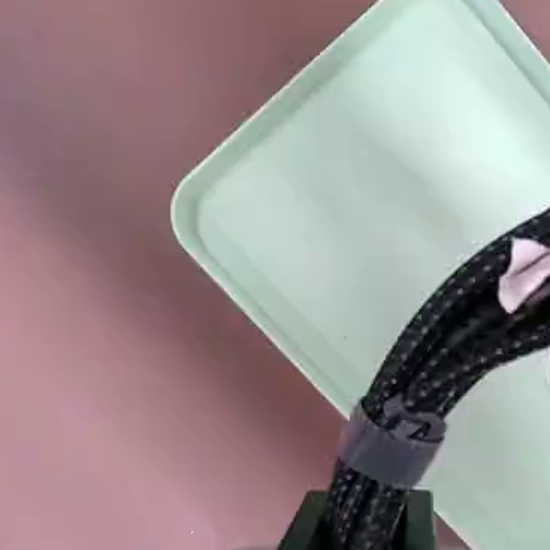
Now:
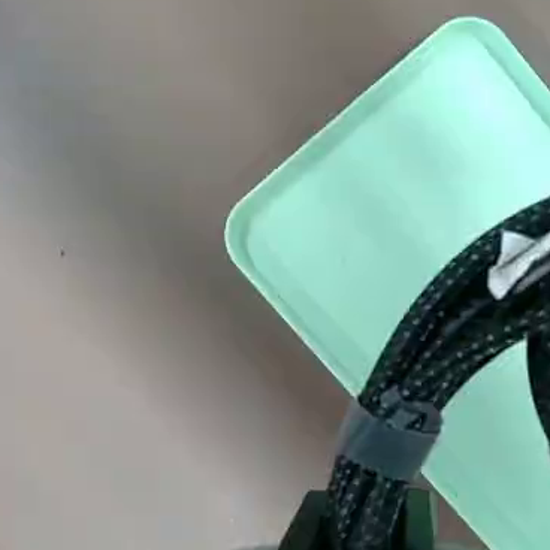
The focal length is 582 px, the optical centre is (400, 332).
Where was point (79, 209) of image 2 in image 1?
[6, 191]
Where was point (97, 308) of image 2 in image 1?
[32, 302]
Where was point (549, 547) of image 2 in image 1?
[538, 549]
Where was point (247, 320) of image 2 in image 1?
[201, 312]
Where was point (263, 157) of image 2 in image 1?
[214, 128]
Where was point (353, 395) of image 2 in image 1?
[322, 392]
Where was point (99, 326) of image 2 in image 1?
[35, 322]
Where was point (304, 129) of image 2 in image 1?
[258, 95]
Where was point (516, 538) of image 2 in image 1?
[505, 543]
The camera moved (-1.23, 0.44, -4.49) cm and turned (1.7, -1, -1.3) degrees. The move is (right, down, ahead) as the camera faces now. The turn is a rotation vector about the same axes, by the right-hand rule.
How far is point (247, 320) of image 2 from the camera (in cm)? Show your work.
Match in image 1: (201, 312)
Lens distortion: small
Corrected for the turn = (201, 312) rotated by (-1.7, 1, 1.3) degrees = (213, 325)
Shift in x = 213 - 247 = -34 px
Pixels from centre = 213 - 400 = -187 px
Depth = (focal length · move right - pixels from centre · move ahead) / shift = (582 · (-1.23) - (-187) · (-4.49)) / (-34) = (-715.86 - 839.63) / (-34) = -1555.49 / (-34) = 45.7 cm
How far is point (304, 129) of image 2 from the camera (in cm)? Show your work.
Match in image 1: (258, 95)
Lens distortion: small
Corrected for the turn = (258, 95) rotated by (-1.7, 1, 1.3) degrees = (275, 113)
Shift in x = 275 - 304 = -29 px
Pixels from centre = 275 - 400 = -125 px
Depth = (focal length · move right - pixels from centre · move ahead) / shift = (582 · (-1.23) - (-125) · (-4.49)) / (-29) = (-715.86 - 561.25) / (-29) = -1277.11 / (-29) = 44.0 cm
